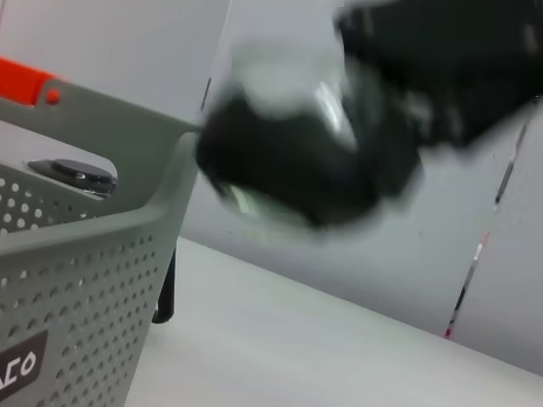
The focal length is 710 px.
which of pixel 318,397 and the bin @ 13,319 does the camera see from farther away
Answer: Comparing how far pixel 318,397 and the bin @ 13,319 are from the camera, the farther is pixel 318,397.
what's the real distance pixel 193,114 to the bin @ 13,319
Answer: From pixel 193,114 to the bin @ 13,319 it is 71.0 centimeters.
What's the depth of pixel 176,151 in this frame?
Answer: The camera depth at pixel 176,151 is 33.5 centimeters.
What is the true 3D distance from pixel 144,110 to pixel 522,149?
Answer: Pixel 144,110 and pixel 522,149 are 57.5 centimeters apart.
Which one is closer to the lens, pixel 522,149 or pixel 173,211, in this image?
Answer: Of pixel 522,149 and pixel 173,211, nearest the camera position is pixel 173,211.
Judging from the image, how far is pixel 318,397 from pixel 176,151?
Answer: The estimated distance from pixel 176,151 to pixel 318,397 is 30.1 centimeters.
